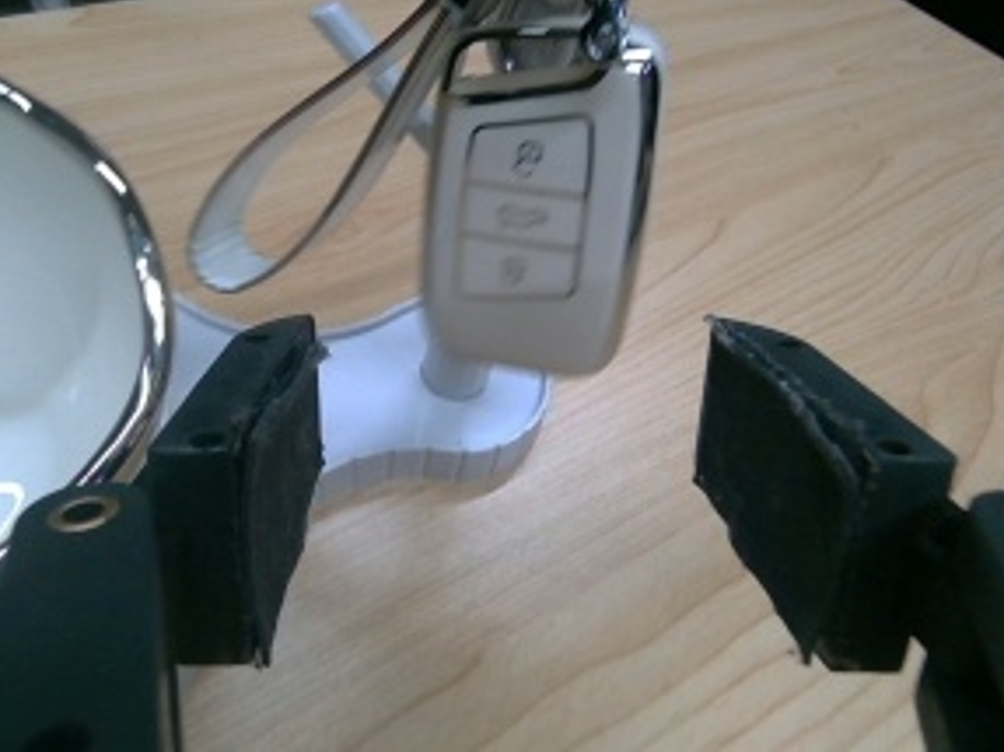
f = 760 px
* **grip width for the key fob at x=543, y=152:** 0.038m
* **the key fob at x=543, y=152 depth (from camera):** 0.128m
